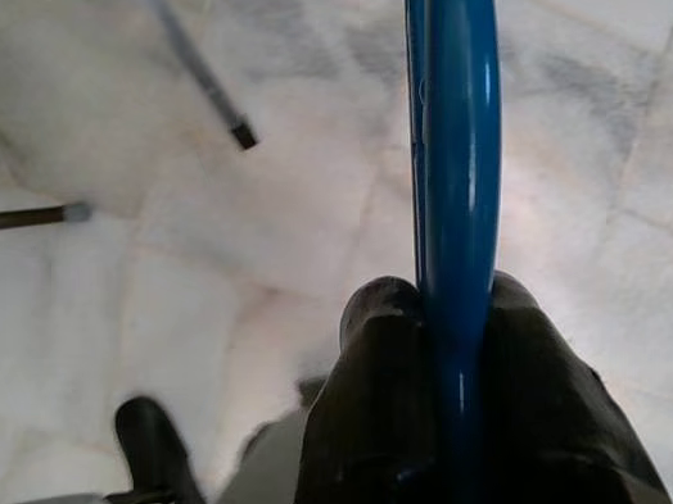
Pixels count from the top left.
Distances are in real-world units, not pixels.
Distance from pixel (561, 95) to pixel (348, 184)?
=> 281 mm
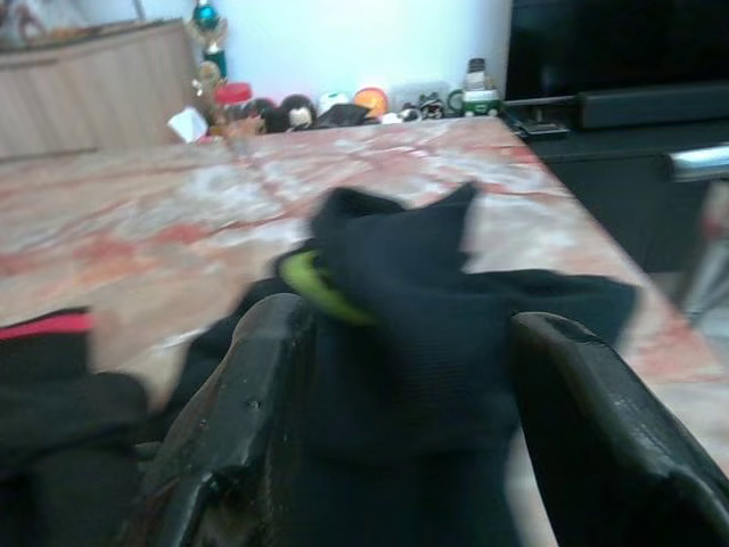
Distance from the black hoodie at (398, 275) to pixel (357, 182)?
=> 366 mm
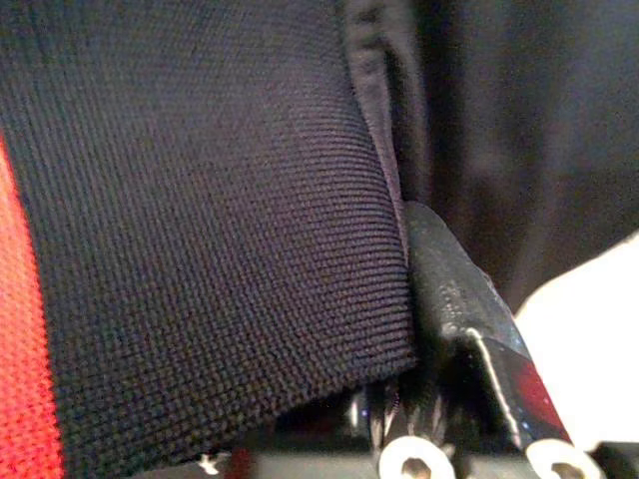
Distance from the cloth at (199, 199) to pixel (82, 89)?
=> 29 mm
